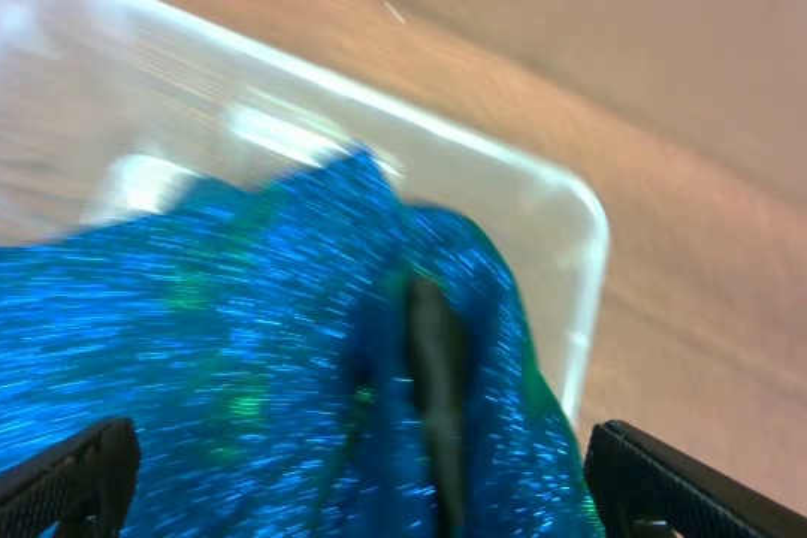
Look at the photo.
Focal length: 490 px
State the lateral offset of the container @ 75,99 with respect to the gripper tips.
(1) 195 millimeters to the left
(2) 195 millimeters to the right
1

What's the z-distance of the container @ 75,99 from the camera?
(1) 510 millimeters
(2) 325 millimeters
2

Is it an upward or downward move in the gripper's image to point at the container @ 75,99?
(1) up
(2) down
1

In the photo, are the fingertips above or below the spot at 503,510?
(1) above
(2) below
1

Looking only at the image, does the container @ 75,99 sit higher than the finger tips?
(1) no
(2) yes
2

